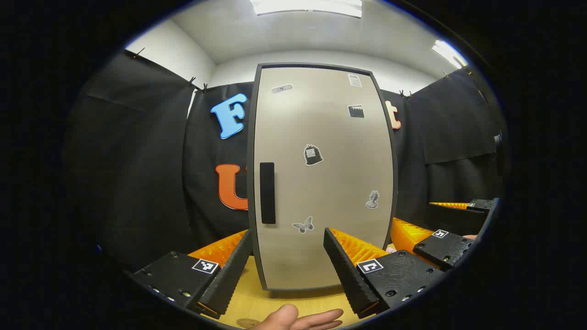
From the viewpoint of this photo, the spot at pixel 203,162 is 0.794 meters away.
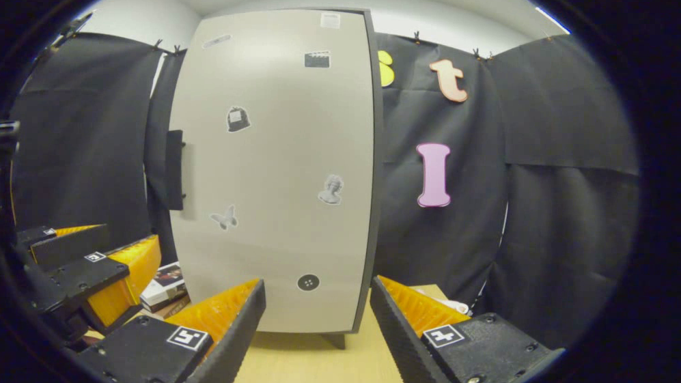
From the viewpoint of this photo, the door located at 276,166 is 0.359 meters away.
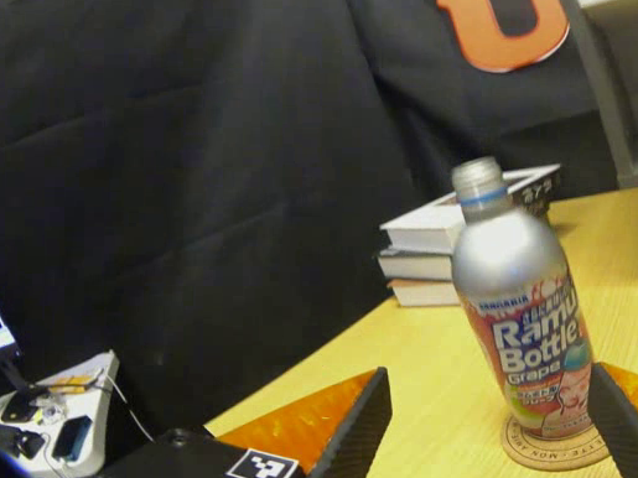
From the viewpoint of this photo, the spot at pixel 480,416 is 0.280 meters away.
